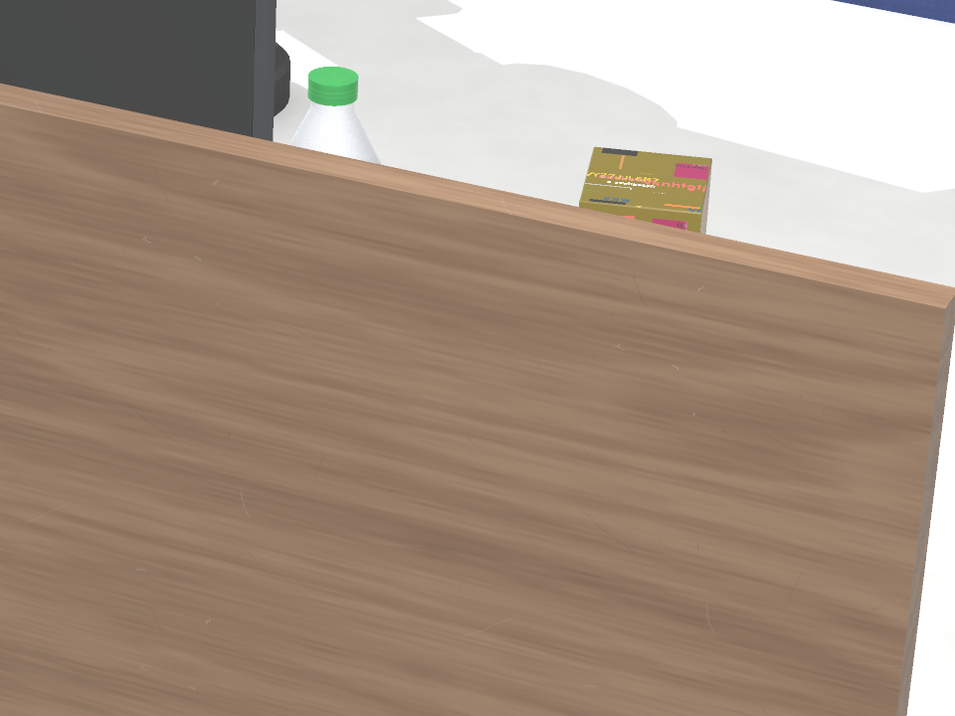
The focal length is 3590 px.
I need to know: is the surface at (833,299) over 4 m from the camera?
No.
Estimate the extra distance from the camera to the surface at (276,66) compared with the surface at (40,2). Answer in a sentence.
The surface at (276,66) is more remote from the camera than the surface at (40,2) by 0.42 m.
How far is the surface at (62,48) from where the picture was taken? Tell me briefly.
The surface at (62,48) sits 2.15 m from the camera.
